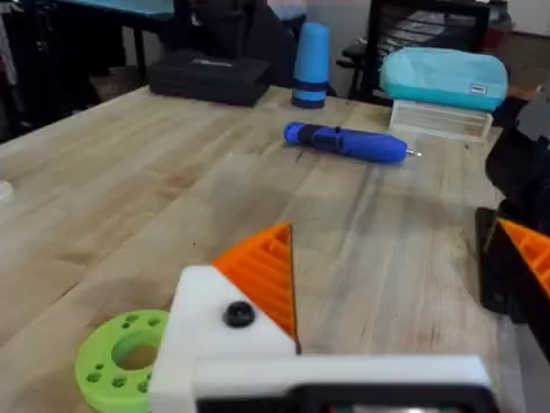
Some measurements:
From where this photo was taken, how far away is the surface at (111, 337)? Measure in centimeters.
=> 34 cm
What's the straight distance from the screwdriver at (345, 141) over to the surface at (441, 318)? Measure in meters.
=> 0.36 m
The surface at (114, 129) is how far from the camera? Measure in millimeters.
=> 735 mm
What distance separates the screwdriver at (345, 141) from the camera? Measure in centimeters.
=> 68 cm
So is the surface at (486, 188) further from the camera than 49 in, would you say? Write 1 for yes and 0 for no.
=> 0
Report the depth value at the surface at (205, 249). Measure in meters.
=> 0.47 m
